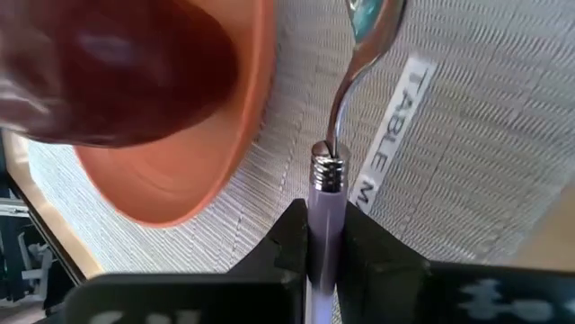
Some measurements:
### Estimate, in the real 3D scene, the distance from the surface at <142, 204> to the surface at <336, 24>.
approximately 0.146 m

### Not the pixel distance, the real one: how far is the surface at <437, 161> from the surface at <444, 146>?
approximately 0.006 m

### please estimate depth for the surface at <520, 57>
approximately 0.082 m

### Calculate the distance from the surface at <520, 57> to the surface at <556, 114>.
approximately 0.019 m

### In this photo, does the surface at <556, 114> lie less than 0.15 m from the point the shot was taken from? (Y/N)
Y

